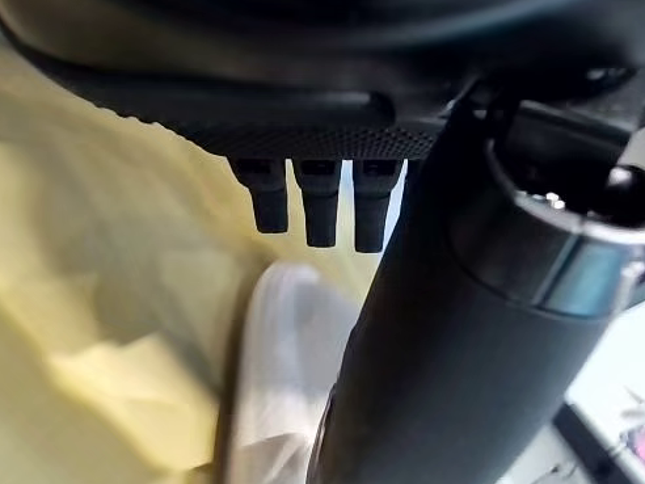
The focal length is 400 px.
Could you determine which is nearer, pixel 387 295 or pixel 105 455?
pixel 387 295

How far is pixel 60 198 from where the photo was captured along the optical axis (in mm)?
129

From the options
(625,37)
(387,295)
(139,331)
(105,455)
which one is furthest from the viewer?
(139,331)

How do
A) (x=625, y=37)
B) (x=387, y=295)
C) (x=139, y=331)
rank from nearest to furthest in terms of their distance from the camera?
(x=625, y=37) < (x=387, y=295) < (x=139, y=331)

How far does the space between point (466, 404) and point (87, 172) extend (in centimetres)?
14.0

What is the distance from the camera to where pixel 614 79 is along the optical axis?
0.149ft

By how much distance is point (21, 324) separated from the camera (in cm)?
10.5

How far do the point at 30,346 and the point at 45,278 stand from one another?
1.9 centimetres

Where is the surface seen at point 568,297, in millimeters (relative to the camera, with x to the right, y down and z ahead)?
(31, 7, 48)

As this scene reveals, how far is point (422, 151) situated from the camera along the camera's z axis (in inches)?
3.06

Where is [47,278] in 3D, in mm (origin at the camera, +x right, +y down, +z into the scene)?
(-74, 10, 115)

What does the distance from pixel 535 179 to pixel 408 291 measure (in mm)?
24

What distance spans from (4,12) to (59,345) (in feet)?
0.287

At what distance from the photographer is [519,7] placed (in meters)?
0.039

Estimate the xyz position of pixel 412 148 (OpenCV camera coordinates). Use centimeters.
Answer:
(1.8, -1.8, 7.7)

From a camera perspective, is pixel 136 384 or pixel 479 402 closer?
pixel 479 402

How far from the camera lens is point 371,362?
71 millimetres

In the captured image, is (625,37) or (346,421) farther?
(346,421)

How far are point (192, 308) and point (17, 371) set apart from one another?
0.234 feet

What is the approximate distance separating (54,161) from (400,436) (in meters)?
0.129

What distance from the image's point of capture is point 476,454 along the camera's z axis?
2.68 inches

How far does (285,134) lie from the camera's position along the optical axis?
0.075m

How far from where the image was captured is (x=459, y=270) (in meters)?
0.052
